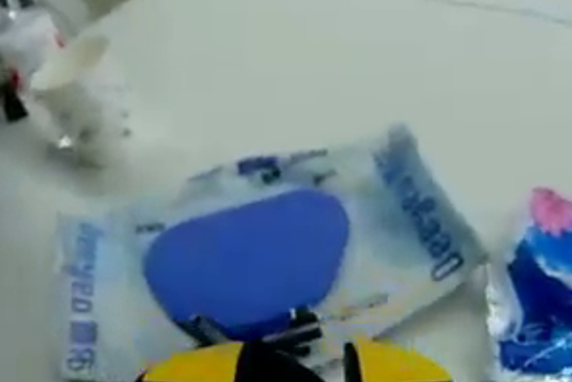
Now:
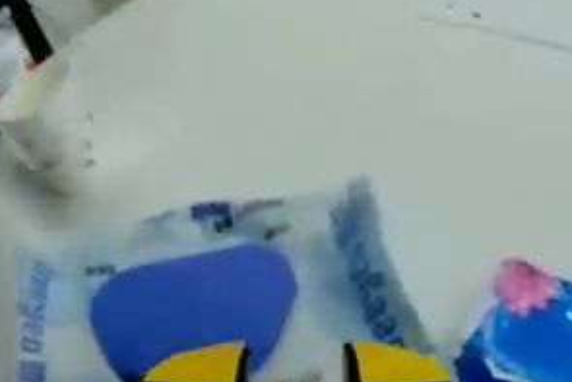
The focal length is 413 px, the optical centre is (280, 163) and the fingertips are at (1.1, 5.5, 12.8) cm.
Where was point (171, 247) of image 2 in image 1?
[220, 200]
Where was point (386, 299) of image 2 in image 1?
[440, 220]
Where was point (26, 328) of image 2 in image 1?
[75, 288]
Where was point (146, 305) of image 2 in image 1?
[199, 256]
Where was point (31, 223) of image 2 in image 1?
[66, 195]
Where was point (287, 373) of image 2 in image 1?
[353, 299]
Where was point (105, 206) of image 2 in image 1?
[145, 172]
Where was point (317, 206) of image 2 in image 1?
[360, 153]
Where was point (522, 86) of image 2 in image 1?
[529, 52]
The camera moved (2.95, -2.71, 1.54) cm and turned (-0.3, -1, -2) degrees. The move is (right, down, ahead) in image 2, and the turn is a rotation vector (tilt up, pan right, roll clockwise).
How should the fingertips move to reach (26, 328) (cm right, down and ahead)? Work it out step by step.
Match in image 1: (75, 288)
Lens distortion: too large to triangulate
Estimated depth ≈ 17.6 cm
Right of the camera ≈ -13.6 cm
Down from the camera ≈ 8.8 cm
From the fingertips = (right, down, depth) − fingertips = (-13.6, 8.8, 17.6) − (1.1, 5.5, 12.8) = (-14.7, 3.3, 4.8) cm
Between the fingers? no
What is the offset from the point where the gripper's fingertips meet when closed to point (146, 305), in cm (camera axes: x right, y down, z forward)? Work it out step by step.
Match in image 1: (199, 256)
Lens distortion: too large to triangulate
Estimated depth ≈ 18.9 cm
Right of the camera ≈ -6.7 cm
Down from the camera ≈ 7.1 cm
From the fingertips = (right, down, depth) − fingertips = (-6.7, 7.1, 18.9) − (1.1, 5.5, 12.8) = (-7.8, 1.6, 6.1) cm
Between the fingers? no
